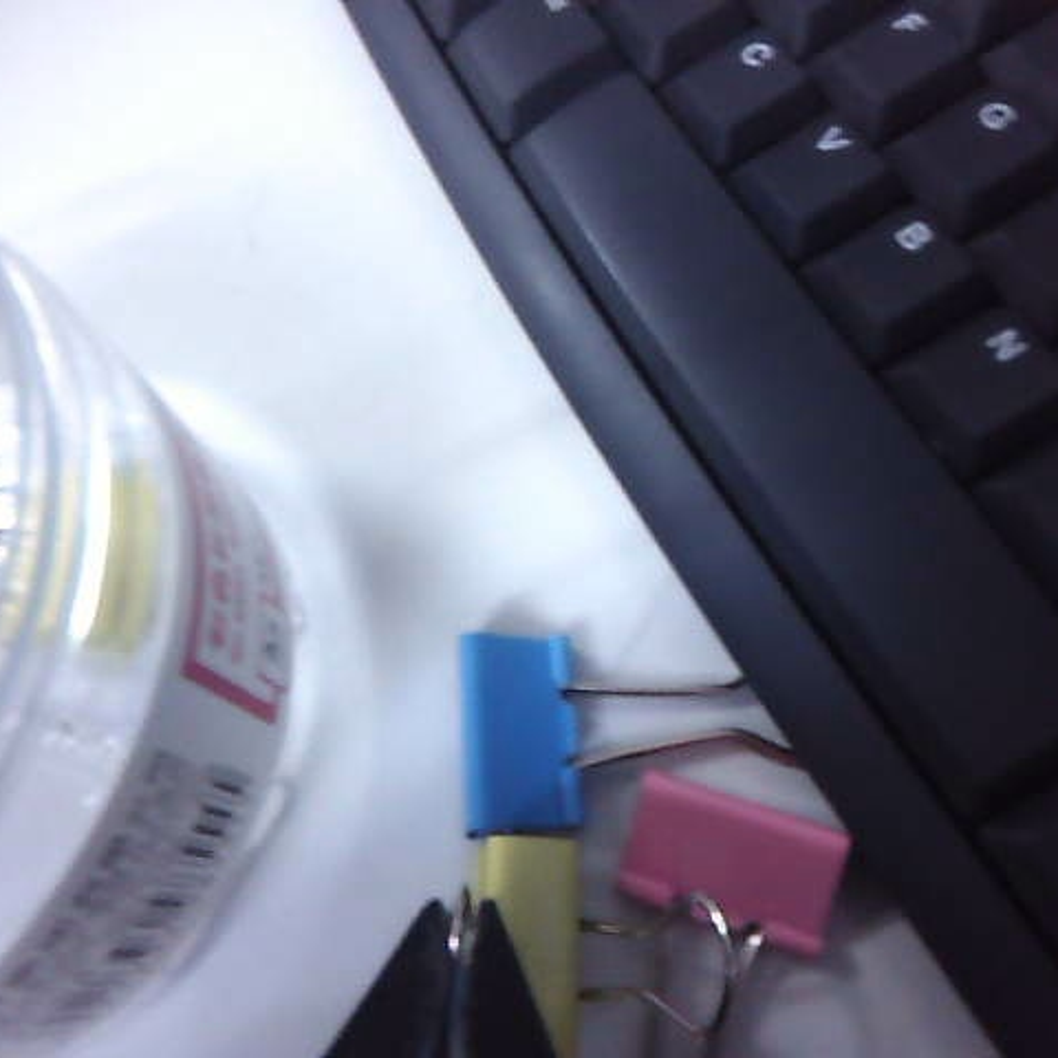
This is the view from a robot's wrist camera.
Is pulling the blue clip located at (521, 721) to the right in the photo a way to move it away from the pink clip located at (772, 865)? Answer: no
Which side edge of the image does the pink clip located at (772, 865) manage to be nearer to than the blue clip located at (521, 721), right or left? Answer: right
